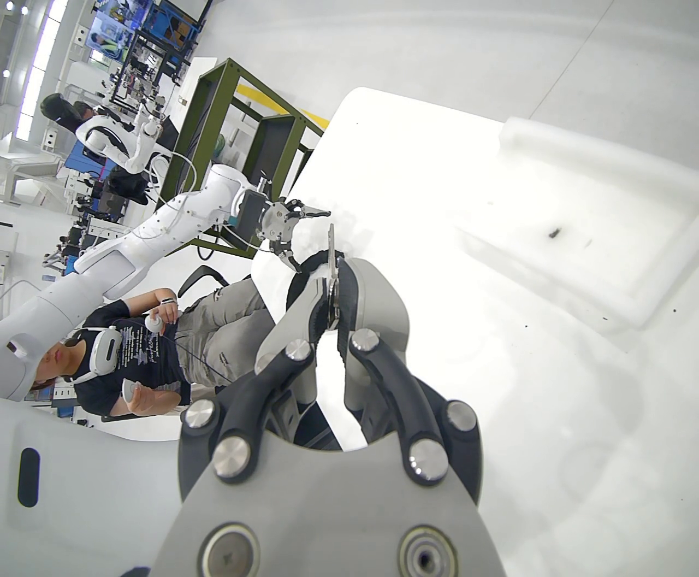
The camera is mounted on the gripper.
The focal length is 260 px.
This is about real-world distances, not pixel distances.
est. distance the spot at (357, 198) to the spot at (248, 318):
59.7cm
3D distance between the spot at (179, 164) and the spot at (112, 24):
427.6cm
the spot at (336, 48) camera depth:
170.0cm
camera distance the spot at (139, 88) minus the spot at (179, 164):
229.8cm
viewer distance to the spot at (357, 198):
57.2cm
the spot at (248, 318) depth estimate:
92.6cm
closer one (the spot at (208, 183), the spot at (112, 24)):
the spot at (208, 183)
